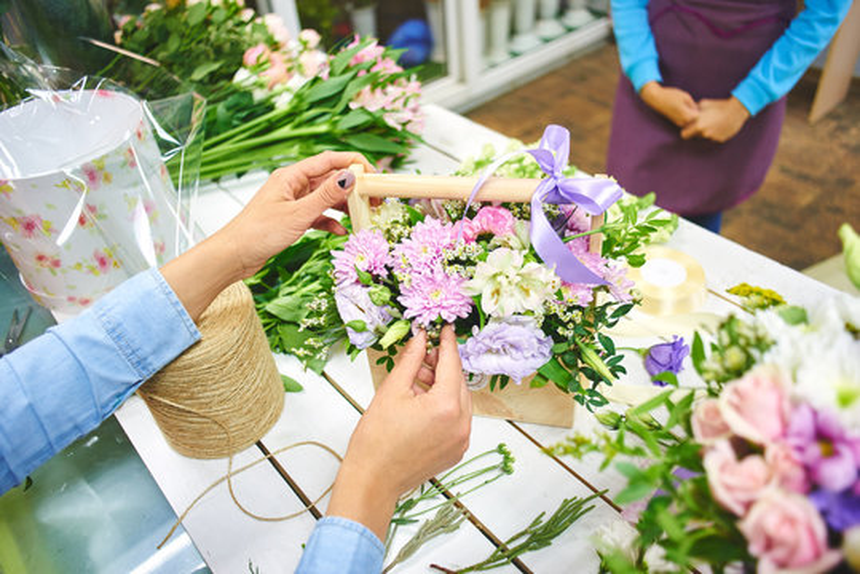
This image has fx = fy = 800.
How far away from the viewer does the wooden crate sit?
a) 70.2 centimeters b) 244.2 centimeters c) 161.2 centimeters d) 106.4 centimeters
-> a) 70.2 centimeters
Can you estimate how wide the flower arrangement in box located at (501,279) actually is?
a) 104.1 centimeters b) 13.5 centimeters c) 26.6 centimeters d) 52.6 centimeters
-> c) 26.6 centimeters
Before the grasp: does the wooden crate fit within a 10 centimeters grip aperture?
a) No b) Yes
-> a) No
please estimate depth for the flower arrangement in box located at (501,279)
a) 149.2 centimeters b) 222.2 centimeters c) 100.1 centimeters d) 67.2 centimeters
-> d) 67.2 centimeters
